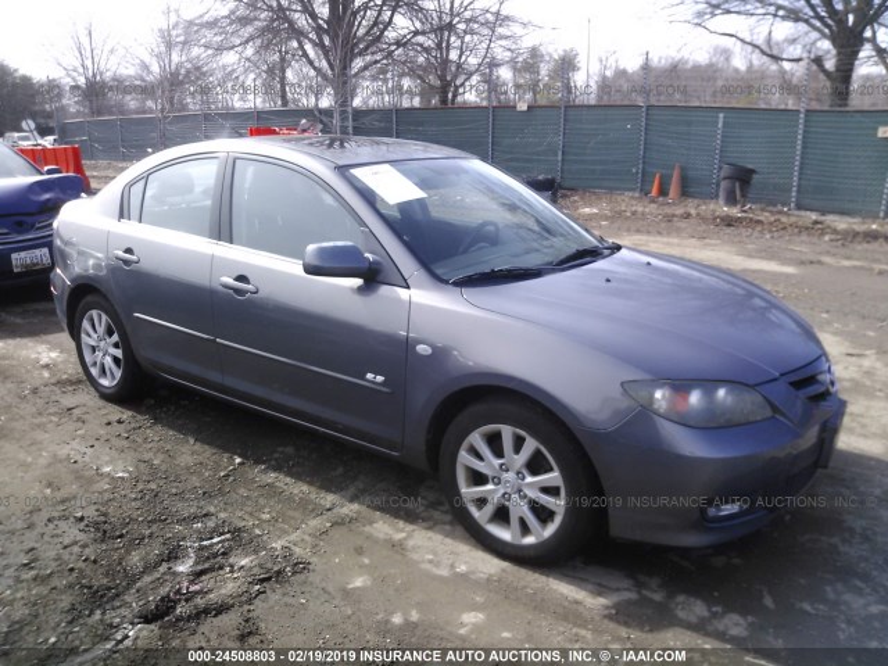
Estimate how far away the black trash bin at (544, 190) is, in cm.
540.6
